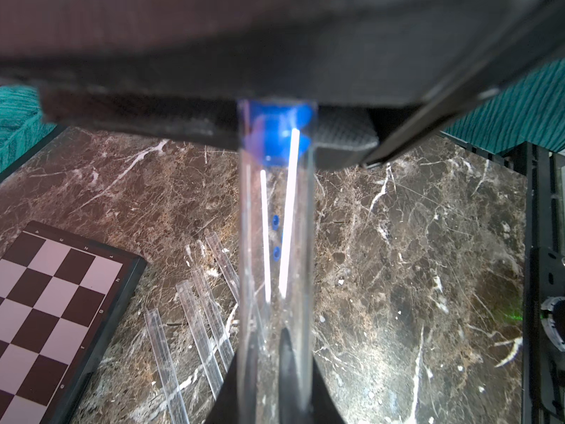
camera range to pixel column 112, row 302 (centimeters): 24.9
pixel column 157, row 332 distance from lens (centimeters): 26.8
est. distance pixel column 112, row 302 to pixel column 157, row 332 (centimeters): 5.8
pixel column 387, row 404 depth (centimeters): 27.6
